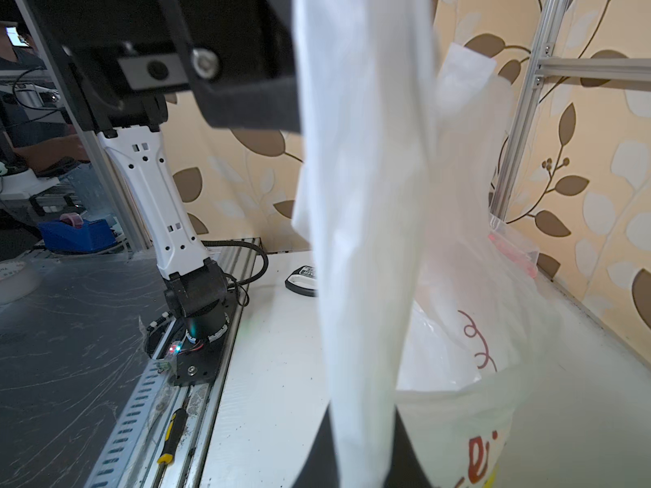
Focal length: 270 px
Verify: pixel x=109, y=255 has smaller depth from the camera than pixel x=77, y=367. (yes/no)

No

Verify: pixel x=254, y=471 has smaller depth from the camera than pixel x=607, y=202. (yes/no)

Yes

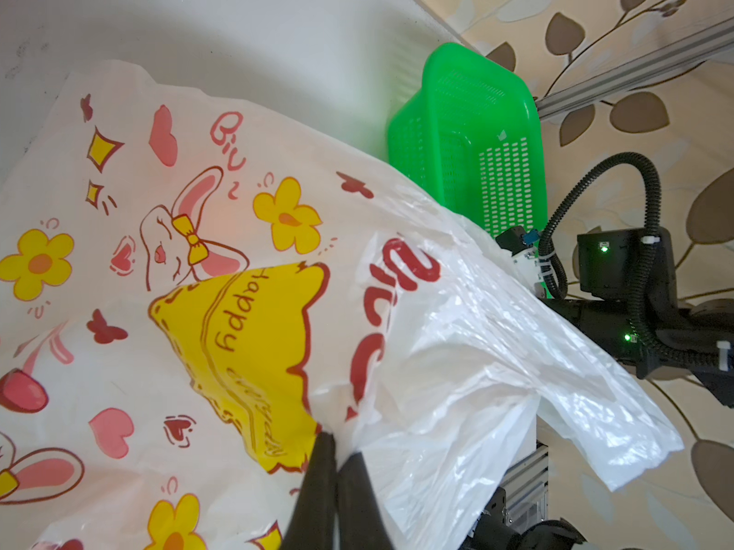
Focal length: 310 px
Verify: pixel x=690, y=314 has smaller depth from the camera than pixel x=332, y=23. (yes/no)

Yes

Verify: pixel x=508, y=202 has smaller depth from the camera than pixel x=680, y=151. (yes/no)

Yes

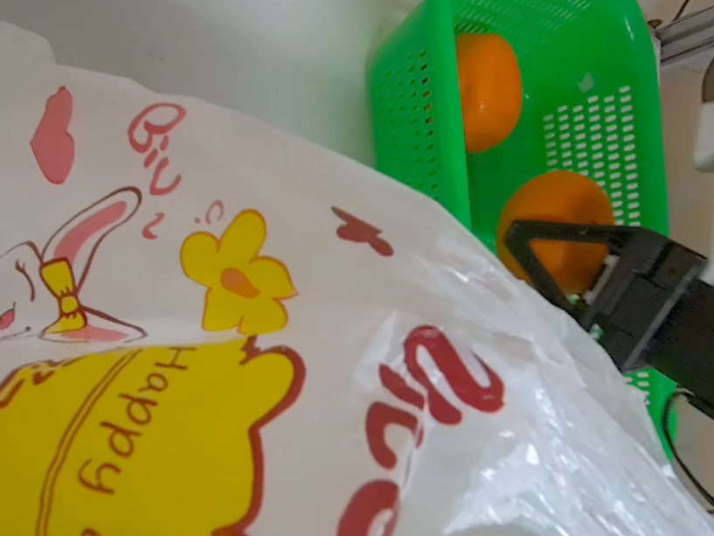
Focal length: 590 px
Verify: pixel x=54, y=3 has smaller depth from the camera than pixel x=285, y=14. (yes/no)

Yes

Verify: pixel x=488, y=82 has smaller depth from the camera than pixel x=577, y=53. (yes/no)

Yes

